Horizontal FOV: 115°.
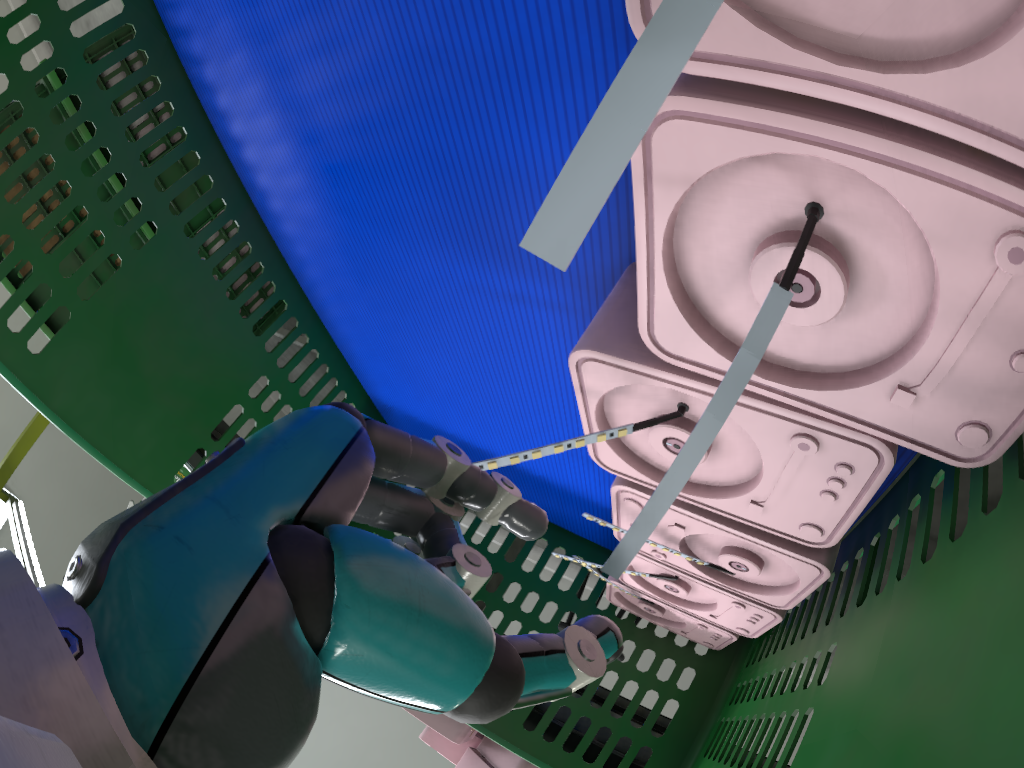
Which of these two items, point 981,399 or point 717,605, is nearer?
point 981,399

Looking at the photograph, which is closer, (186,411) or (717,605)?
(717,605)

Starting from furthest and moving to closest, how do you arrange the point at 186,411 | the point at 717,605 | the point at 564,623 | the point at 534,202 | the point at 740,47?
the point at 564,623
the point at 186,411
the point at 717,605
the point at 534,202
the point at 740,47

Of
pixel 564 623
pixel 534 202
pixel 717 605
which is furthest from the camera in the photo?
pixel 564 623

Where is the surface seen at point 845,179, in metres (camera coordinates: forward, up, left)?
(0.081, 0.041, -0.066)

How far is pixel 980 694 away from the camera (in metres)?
0.066

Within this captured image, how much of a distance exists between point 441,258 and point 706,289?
6.49 inches

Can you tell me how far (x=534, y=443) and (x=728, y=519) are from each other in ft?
0.611

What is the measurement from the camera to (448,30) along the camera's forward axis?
148mm

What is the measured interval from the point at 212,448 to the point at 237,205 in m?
0.197

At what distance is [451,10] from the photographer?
140mm

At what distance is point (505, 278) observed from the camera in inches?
9.55

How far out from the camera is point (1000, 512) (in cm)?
9.2

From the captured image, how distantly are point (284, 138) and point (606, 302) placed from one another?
0.681 feet

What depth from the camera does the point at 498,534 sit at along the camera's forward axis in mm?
3028

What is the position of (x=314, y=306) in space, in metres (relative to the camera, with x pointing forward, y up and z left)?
(0.410, 0.066, 0.169)

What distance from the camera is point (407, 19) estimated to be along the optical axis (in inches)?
5.93

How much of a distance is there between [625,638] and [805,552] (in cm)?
28.6

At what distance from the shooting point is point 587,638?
8.4 cm

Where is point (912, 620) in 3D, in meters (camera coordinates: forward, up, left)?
(0.121, -0.079, -0.134)

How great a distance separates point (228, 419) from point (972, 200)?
13.200ft

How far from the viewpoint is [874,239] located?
0.280ft

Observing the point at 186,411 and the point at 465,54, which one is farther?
the point at 186,411
